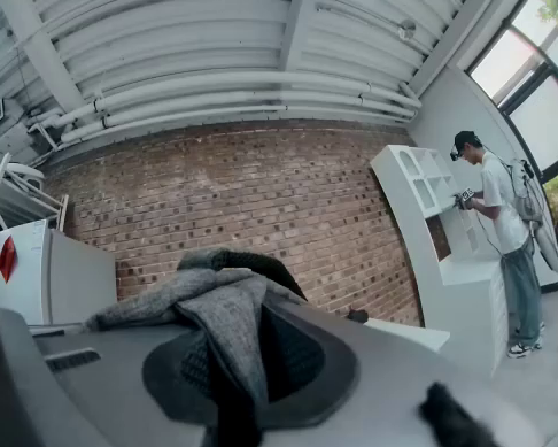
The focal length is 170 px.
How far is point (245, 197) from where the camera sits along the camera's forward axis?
1.186m

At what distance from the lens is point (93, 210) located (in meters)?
0.866

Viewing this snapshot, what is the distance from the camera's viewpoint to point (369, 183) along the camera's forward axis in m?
1.517

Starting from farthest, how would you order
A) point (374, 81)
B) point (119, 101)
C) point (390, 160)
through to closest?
point (374, 81)
point (390, 160)
point (119, 101)

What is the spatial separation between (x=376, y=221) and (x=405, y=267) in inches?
18.79

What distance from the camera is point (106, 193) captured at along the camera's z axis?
3.050ft

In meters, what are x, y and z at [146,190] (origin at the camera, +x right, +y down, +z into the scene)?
(-0.955, -0.238, 1.024)

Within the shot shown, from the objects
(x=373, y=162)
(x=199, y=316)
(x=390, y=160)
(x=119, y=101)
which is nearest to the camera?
(x=199, y=316)

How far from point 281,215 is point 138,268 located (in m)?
1.018

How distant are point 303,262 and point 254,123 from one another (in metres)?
1.284

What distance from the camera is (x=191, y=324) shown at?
0.074 meters

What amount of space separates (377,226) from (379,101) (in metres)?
1.456

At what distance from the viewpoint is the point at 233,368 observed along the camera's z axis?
0.070 meters

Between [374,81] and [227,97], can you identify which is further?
[374,81]

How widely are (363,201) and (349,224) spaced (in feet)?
0.932

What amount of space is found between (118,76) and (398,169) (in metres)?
2.470

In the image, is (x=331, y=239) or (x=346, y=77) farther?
(x=346, y=77)

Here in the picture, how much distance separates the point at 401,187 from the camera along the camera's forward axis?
4.177 feet

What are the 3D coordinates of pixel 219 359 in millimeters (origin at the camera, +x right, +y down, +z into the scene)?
(-27, 68, 70)

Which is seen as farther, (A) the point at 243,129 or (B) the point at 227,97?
(A) the point at 243,129

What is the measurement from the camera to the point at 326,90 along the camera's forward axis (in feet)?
4.610

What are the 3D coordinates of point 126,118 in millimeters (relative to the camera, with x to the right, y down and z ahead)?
(-1159, -816, 904)

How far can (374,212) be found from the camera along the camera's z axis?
1.420m
